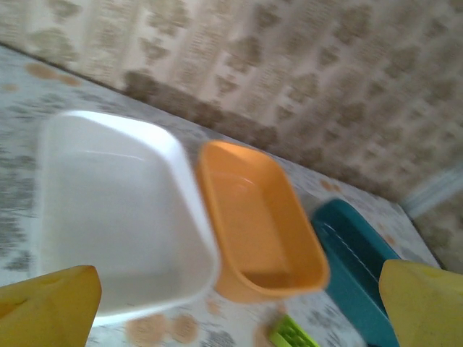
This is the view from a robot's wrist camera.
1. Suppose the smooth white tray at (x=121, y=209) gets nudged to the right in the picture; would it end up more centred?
yes
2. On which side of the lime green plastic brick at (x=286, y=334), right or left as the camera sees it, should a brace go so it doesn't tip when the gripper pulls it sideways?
left
